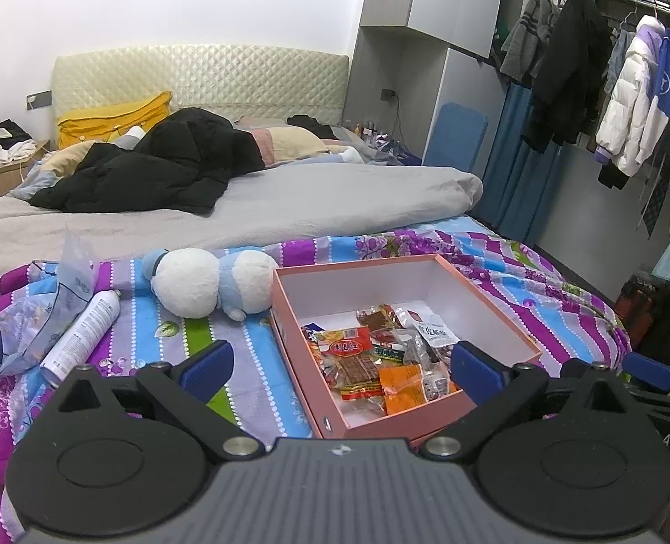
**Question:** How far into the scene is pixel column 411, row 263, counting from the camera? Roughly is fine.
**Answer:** 66 centimeters.

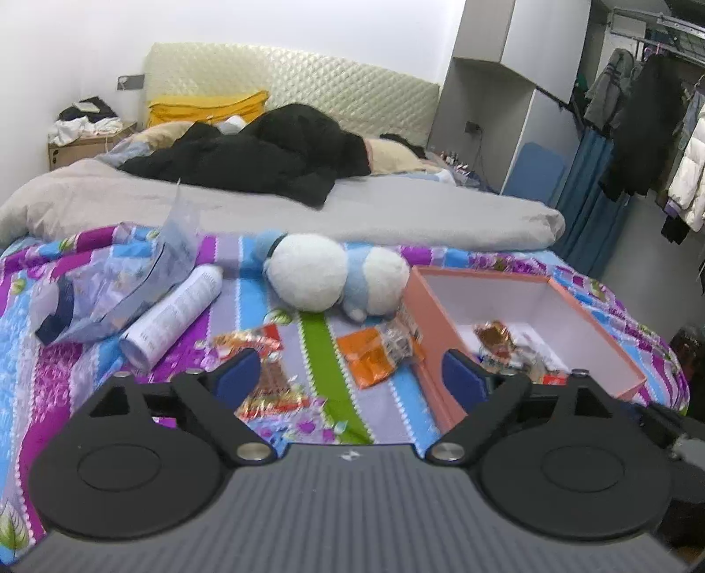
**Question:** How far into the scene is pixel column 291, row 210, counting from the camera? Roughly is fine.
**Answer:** 74 centimeters.

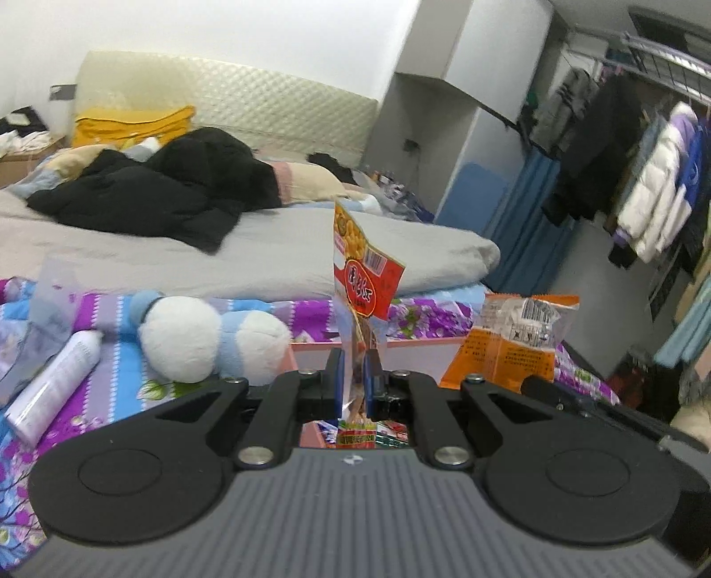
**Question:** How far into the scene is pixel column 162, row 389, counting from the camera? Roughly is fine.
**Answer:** 41 centimeters.

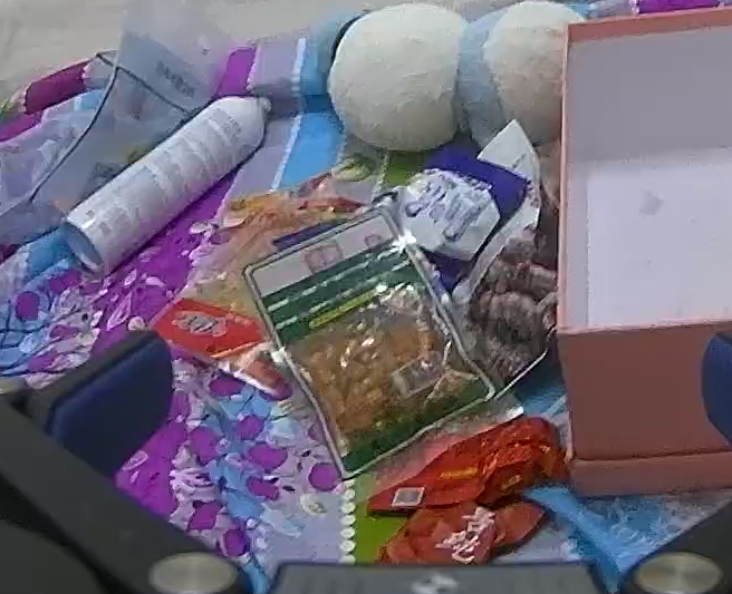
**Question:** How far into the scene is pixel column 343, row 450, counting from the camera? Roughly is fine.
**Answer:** 46 centimeters.

